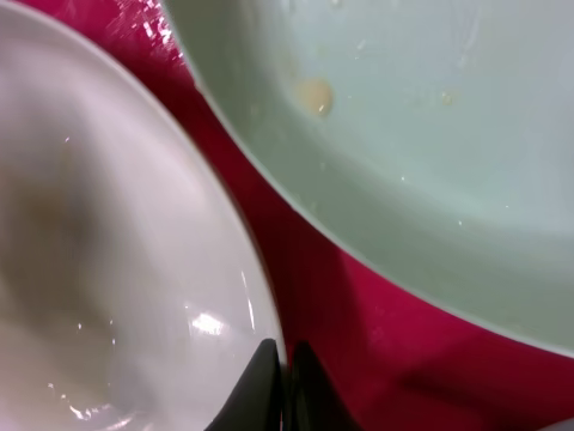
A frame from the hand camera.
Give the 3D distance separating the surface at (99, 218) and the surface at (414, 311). approximately 8.6 cm
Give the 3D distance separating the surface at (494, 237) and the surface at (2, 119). approximately 13.3 cm
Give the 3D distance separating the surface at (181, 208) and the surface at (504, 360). approximately 8.5 cm
